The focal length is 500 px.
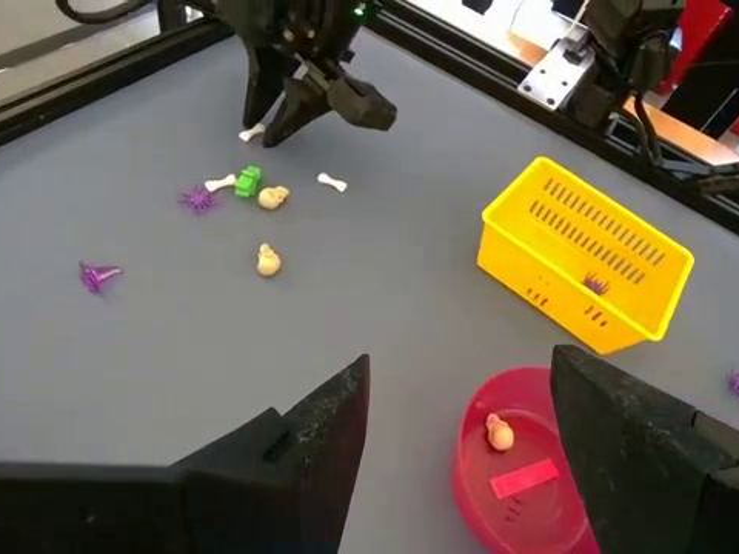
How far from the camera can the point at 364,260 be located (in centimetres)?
39.0

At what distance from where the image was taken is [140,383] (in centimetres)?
30.4

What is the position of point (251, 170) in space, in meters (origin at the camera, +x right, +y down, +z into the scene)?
(-0.094, -0.086, 0.408)

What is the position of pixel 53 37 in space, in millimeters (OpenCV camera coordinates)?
(-1102, -836, 1812)

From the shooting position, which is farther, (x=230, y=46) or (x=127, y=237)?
(x=230, y=46)

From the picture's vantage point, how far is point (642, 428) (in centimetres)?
6.6

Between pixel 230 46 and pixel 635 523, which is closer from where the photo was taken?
pixel 635 523

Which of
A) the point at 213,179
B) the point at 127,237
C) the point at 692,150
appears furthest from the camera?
the point at 692,150

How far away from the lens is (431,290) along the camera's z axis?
0.387 metres

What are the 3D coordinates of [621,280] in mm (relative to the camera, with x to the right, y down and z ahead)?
(224, 3, 427)

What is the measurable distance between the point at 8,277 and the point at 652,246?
472 mm

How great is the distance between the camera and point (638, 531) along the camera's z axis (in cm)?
6.8

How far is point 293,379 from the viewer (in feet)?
1.060

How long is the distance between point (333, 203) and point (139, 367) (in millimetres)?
193

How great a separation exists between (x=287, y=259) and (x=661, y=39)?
0.399 m

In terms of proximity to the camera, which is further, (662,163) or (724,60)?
(724,60)

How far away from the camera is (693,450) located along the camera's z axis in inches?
2.29

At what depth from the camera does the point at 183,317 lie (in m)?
0.335

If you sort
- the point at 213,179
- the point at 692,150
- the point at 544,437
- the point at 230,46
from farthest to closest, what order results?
the point at 692,150 → the point at 230,46 → the point at 213,179 → the point at 544,437

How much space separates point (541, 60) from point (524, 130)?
0.444 ft

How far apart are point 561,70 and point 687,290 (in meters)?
0.314

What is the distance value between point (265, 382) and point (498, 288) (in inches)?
7.78

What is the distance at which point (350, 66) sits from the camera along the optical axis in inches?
21.29
